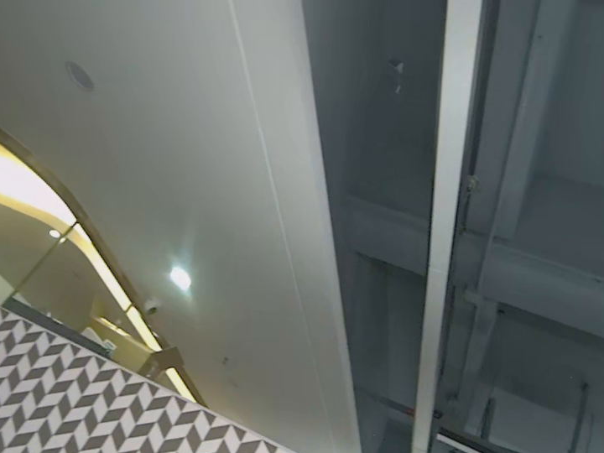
**From the camera, how far is the spot at (44, 361), in mm? Tell me briefly.**
Roughly 833mm.

**Give me the direct distance from the spot at (83, 370) to the spot at (201, 419). Answer in mm. Tell me briefly.**
~196mm

**What's the depth of the spot at (100, 434) in this frame, in mm? Tell me briefly.**
759mm from the camera.

**Estimate how far from the lens the spot at (83, 370) is. Answer in mm. Tell me briefly.**
818mm, roughly.

**In this picture, how far from the camera is the spot at (201, 419), in mm? Tell me briefly.**
Around 758mm.

**Depth reading at the spot at (69, 394), in mm? Answer in a sentence.**
Its depth is about 799mm.

**Compute the norm of the vector from the spot at (100, 434) to the spot at (69, 394). Answer in mm. Answer in a sentence.**
They're about 80mm apart.

